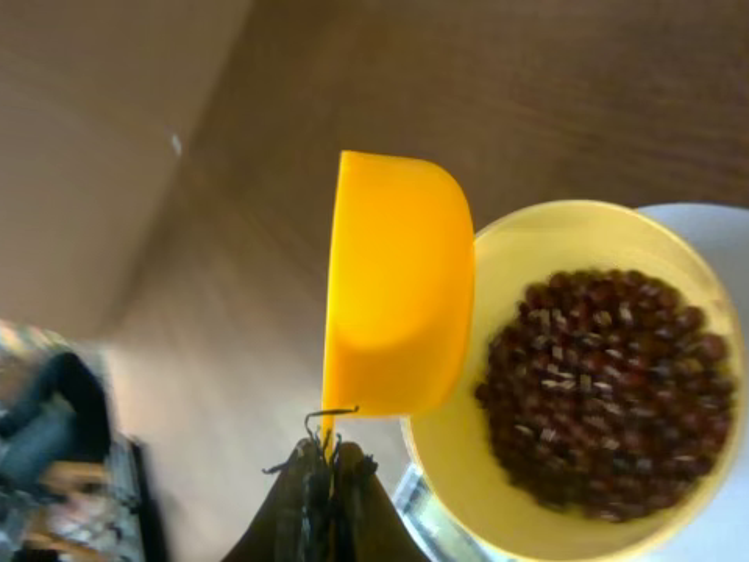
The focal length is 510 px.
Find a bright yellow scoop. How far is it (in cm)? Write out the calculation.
Position in the image: (403, 228)
Endpoints: (390, 414), (411, 159)
Apparent size = sqrt((411 - 390)^2 + (414 - 159)^2) = 256 px
True size: about 6.1 cm
Distance from the camera = focal length * true size / apparent size = 510 * 6.1 / 256 = 12.2 cm
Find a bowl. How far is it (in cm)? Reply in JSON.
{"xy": [562, 234], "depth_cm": 19.1}
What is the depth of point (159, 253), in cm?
81.5
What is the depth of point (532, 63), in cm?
32.8
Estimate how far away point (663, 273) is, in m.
0.177
